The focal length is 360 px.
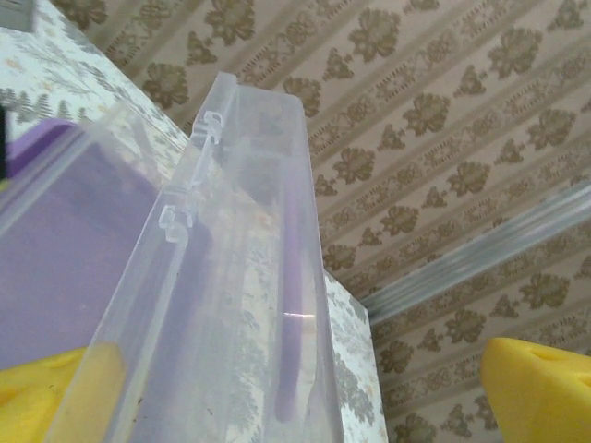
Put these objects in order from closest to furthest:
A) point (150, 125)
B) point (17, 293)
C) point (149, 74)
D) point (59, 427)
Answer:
point (59, 427), point (17, 293), point (150, 125), point (149, 74)

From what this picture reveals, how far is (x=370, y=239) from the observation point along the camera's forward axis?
68.0 cm

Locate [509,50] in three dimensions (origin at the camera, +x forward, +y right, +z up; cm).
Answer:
(49.3, 29.2, 23.7)

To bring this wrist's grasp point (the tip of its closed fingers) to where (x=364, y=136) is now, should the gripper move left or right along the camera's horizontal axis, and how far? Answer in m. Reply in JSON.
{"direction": "right", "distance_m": 0.103}

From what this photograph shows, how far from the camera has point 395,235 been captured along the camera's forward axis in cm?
67.5

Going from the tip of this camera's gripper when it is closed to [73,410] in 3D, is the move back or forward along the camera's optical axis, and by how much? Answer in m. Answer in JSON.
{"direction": "back", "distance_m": 0.019}

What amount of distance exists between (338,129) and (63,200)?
15.29 inches

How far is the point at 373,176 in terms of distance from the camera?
60.6cm

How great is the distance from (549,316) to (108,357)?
62.2cm

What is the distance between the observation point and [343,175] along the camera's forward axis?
0.606 meters

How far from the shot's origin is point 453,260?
685 mm

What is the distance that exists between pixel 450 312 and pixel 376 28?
48.9cm

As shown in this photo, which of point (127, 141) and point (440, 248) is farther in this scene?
point (440, 248)

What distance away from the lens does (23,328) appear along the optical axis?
0.231 m

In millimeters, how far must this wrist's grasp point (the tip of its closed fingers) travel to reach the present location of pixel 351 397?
469

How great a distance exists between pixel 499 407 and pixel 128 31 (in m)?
0.574

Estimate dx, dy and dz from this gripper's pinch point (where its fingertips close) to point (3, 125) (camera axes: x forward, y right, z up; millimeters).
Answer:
(55, -124, 75)

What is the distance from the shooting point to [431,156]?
0.584m

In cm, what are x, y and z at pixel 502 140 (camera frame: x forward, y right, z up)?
(56.6, 32.4, 12.8)

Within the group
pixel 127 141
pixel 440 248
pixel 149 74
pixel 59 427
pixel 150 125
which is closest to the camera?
pixel 59 427

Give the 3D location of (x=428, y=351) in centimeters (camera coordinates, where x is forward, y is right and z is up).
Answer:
(62.9, 22.8, -22.8)

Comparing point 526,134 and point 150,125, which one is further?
point 526,134

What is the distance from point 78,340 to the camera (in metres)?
0.255

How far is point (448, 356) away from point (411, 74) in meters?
0.453

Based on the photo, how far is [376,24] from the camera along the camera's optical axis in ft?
1.569

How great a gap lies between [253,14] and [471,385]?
618mm

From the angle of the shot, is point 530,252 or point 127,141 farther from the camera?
point 530,252
